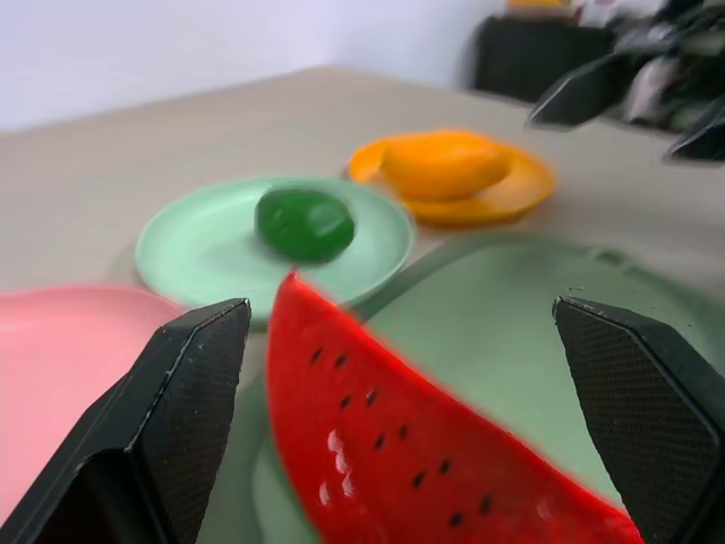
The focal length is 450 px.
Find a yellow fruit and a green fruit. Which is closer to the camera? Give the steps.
Yellow fruit: at (442, 164), depth ~ 37.6 cm
Green fruit: at (306, 226), depth ~ 30.2 cm
Compare the depths: 30.2 < 37.6
Closer: green fruit
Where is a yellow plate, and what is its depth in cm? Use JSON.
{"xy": [529, 184], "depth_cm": 41.7}
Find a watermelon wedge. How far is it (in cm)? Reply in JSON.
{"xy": [348, 453], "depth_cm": 15.1}
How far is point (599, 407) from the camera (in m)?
0.085
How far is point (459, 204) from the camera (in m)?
0.380
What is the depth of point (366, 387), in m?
0.147
